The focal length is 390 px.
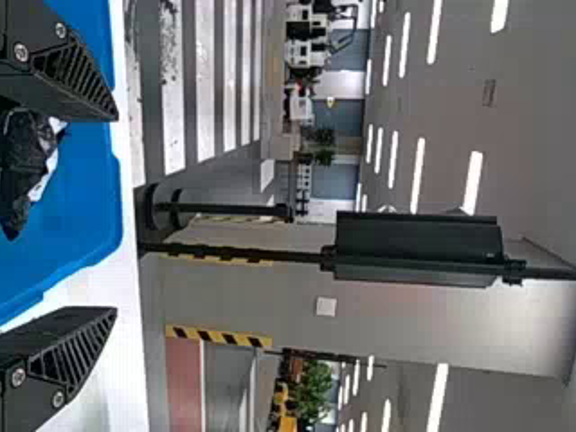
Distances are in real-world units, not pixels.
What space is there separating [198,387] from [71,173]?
384.9 centimetres

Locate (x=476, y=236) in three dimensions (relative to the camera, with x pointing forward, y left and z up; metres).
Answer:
(1.796, -0.824, -0.091)

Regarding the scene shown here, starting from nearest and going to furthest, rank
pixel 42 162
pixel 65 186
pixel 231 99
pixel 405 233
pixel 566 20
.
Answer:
pixel 42 162, pixel 65 186, pixel 405 233, pixel 566 20, pixel 231 99

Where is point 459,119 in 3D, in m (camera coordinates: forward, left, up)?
(4.983, -2.098, 1.189)

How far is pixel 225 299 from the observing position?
8.957ft

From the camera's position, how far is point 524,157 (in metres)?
3.375

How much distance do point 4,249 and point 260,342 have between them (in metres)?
2.543

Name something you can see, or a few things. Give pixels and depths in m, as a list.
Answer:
- tray (83, 222): 0.484 m

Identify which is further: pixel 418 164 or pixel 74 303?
pixel 418 164

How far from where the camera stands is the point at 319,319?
270.1 cm

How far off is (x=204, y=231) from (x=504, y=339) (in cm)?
217.6

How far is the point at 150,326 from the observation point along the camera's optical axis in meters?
2.588

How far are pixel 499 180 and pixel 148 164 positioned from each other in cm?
315.3

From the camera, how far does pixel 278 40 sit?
293.82 inches

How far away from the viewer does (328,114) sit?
1227.1 cm

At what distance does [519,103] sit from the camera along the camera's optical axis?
3536 millimetres

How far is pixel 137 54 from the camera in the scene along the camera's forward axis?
2.181 metres

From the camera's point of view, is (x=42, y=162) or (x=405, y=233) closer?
(x=42, y=162)
